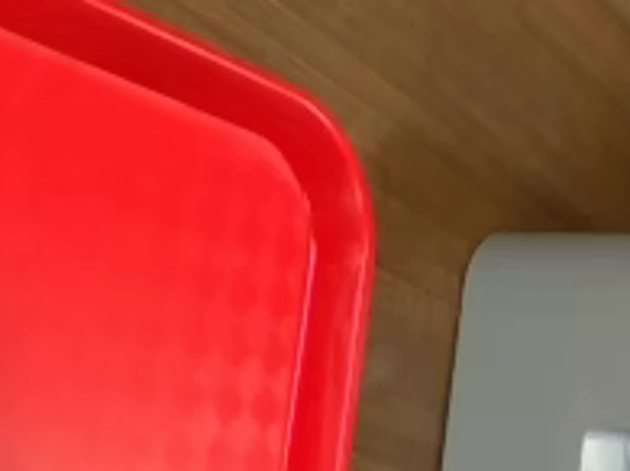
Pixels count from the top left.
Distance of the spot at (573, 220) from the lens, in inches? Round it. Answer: 20 in
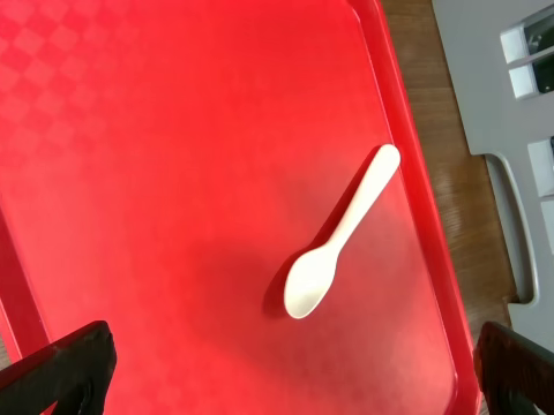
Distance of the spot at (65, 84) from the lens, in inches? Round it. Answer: 9 in
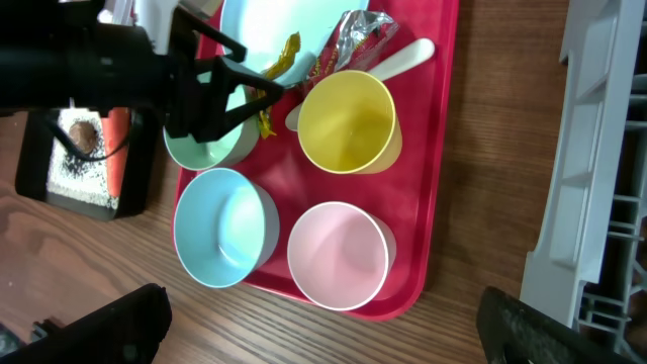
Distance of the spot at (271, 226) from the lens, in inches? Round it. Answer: 13 in
